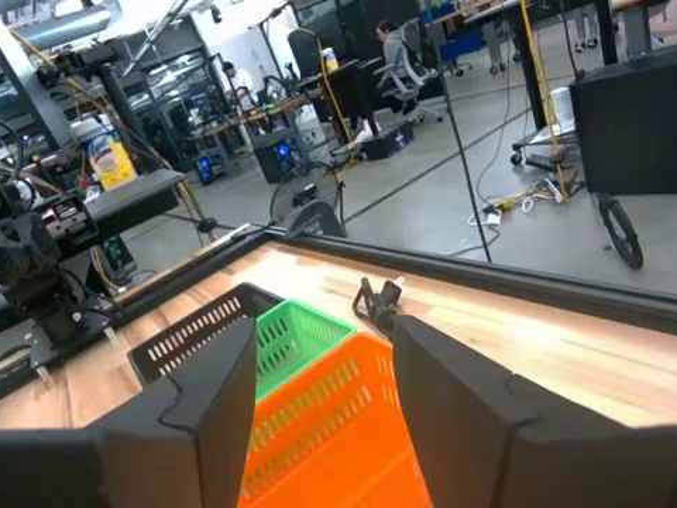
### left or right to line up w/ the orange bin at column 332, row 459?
right

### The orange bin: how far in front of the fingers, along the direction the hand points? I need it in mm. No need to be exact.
150

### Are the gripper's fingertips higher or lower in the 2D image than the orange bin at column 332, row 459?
higher

